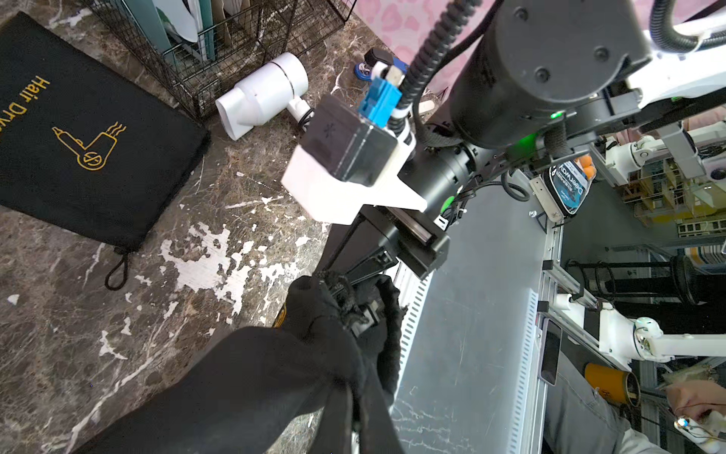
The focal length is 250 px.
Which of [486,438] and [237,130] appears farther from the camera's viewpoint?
[486,438]

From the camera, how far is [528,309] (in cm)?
70.0

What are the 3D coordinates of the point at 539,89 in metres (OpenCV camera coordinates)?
(0.082, -0.057, 0.112)

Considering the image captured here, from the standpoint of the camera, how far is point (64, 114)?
1.082ft

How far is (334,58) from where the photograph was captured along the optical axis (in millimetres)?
556

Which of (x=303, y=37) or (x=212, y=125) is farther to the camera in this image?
(x=303, y=37)

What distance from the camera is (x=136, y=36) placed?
0.39m

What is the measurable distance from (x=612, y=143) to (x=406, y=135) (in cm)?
145.7

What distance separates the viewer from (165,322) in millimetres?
345

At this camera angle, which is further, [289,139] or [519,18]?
[289,139]

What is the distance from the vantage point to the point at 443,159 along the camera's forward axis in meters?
0.18

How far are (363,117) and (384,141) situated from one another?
0.051ft

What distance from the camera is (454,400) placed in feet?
1.75

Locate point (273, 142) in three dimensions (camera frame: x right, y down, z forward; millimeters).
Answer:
(-146, -142, 458)

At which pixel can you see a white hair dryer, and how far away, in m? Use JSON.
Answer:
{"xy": [271, 92], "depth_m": 0.407}

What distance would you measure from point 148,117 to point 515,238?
865mm

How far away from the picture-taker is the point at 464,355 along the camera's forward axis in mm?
569

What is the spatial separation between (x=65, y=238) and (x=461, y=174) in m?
0.46
